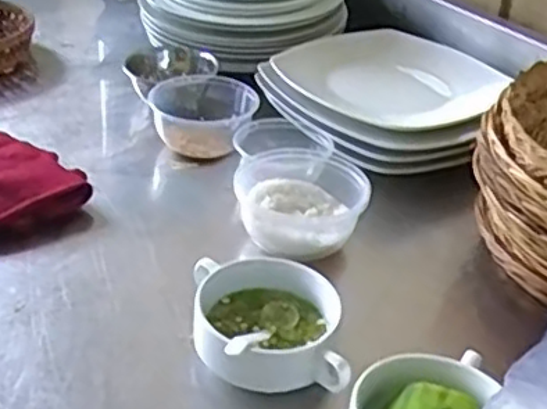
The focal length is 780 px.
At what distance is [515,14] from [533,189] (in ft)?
1.441

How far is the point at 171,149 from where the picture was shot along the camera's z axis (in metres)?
0.834

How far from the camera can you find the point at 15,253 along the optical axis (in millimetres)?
669

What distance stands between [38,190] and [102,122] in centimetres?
18.9

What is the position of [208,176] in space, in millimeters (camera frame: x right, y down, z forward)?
(-66, -28, 797)

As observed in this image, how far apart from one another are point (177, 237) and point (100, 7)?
78.2cm

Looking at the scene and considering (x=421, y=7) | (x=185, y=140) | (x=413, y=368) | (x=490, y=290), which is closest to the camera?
(x=413, y=368)

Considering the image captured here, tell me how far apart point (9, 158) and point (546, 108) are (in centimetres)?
51.6

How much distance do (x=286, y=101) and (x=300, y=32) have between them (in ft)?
0.552

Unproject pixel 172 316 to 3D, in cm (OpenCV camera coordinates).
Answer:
(-7.9, 8.8, 60.7)

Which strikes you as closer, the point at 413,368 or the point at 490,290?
the point at 413,368

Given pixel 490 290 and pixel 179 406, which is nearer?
pixel 179 406

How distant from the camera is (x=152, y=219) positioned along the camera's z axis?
2.406ft

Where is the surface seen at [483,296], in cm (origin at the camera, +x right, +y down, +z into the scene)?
(17.8, 7.8, 68.5)

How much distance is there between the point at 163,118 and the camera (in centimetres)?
82.7

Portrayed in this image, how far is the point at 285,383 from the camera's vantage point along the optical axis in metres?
0.535

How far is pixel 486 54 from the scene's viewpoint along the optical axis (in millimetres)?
1019

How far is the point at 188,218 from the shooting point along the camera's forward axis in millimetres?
735

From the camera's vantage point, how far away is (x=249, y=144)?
81.9 cm

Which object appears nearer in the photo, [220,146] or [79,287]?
[79,287]

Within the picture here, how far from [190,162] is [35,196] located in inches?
7.43

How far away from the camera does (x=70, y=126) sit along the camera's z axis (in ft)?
2.876

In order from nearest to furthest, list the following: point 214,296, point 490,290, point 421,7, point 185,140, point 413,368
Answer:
point 413,368 < point 214,296 < point 490,290 < point 185,140 < point 421,7
